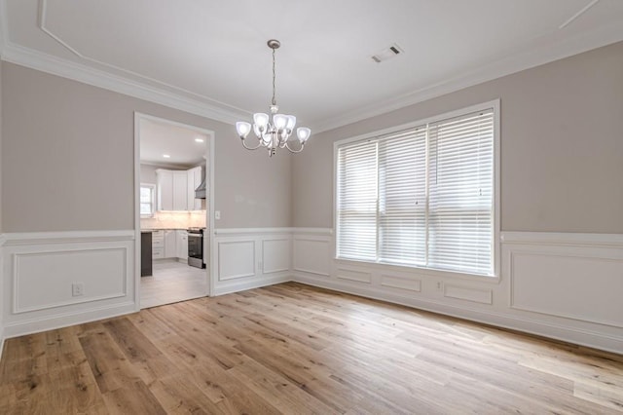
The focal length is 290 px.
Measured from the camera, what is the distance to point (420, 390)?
2029 millimetres

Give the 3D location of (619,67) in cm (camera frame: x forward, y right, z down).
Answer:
(260, 273, -124)

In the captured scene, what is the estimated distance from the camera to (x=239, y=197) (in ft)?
15.9

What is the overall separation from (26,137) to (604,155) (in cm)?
559

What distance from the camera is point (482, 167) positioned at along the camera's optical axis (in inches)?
133

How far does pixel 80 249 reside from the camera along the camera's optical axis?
3.32 meters

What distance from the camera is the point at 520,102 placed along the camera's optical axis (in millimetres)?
3107

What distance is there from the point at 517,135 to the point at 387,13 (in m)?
1.91

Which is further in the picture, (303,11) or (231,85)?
(231,85)

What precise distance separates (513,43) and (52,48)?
454 centimetres

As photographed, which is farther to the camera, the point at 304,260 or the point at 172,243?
the point at 172,243

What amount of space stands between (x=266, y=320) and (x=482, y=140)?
3.26 meters

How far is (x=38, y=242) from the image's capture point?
10.1 ft

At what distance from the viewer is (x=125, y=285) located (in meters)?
3.64

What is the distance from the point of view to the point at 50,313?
312cm

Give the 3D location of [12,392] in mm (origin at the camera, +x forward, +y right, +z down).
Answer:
(1994, -2040, 1257)

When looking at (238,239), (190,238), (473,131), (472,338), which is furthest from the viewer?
(190,238)

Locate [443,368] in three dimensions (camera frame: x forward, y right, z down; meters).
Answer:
(2.31, 1.04, 1.27)

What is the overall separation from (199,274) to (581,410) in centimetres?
608

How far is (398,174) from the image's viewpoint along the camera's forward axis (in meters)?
4.13

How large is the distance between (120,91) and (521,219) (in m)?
4.84

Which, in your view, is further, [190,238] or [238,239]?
[190,238]

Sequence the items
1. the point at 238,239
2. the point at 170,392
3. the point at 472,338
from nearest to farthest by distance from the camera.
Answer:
the point at 170,392 → the point at 472,338 → the point at 238,239
